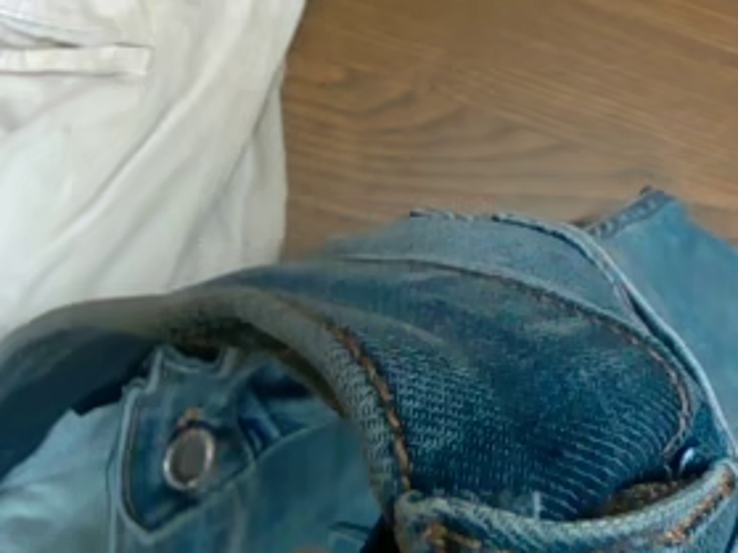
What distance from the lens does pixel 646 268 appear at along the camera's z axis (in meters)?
0.46

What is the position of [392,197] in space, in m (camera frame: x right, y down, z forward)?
(0.014, -0.044, 0.476)

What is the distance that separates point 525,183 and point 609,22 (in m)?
0.12

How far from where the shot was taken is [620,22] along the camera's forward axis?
49.7 cm

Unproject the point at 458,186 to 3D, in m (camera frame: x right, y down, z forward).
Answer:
(0.051, -0.051, 0.478)

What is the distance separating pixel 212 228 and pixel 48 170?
0.08 metres

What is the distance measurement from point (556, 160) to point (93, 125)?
0.796 ft

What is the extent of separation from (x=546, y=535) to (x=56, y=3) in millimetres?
431

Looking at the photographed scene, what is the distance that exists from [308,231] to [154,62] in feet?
0.38

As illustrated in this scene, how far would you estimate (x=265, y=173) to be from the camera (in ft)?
1.46

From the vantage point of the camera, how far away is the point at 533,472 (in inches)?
3.28

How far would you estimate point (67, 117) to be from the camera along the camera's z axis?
1.347ft

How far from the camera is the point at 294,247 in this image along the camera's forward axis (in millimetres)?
470

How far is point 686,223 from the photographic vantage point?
474 mm

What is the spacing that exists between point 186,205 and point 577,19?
253 mm

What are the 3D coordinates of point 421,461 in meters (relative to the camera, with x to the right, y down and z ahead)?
(0.005, 0.017, 0.082)

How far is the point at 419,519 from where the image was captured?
0.255ft

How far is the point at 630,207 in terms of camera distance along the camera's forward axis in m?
0.48
